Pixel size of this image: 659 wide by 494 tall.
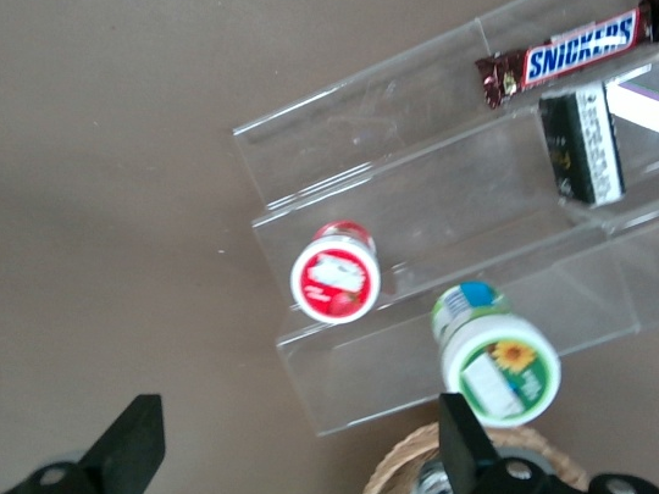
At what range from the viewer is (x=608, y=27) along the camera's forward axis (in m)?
0.357

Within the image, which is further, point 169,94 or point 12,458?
point 12,458

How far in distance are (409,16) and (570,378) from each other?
0.385 meters

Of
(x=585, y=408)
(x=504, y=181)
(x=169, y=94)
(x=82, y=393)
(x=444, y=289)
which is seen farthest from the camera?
(x=82, y=393)

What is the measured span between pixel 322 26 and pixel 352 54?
36 millimetres

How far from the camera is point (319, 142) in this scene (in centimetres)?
44.3

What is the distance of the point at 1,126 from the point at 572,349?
55.0 cm

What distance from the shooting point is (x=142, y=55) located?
43.9 cm

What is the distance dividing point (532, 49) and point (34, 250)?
514 mm

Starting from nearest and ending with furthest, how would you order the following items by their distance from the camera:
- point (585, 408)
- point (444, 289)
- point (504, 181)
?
point (444, 289) → point (504, 181) → point (585, 408)

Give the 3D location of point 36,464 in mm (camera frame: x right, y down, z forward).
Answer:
(-343, 254, 552)

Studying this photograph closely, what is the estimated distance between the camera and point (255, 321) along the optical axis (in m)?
0.488

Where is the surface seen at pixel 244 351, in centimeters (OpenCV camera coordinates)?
(-8.9, 11.0, 49.7)

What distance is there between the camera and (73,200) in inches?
18.77

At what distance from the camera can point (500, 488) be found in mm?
91

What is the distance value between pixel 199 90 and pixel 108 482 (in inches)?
15.64

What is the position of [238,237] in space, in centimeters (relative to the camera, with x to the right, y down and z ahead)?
(-9.1, -1.0, 47.0)

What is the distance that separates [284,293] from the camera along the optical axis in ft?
1.572

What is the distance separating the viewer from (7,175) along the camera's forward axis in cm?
47.7

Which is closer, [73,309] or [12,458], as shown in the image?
[73,309]

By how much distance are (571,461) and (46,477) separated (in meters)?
0.534

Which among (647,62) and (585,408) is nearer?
(647,62)

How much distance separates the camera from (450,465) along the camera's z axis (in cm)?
12.3
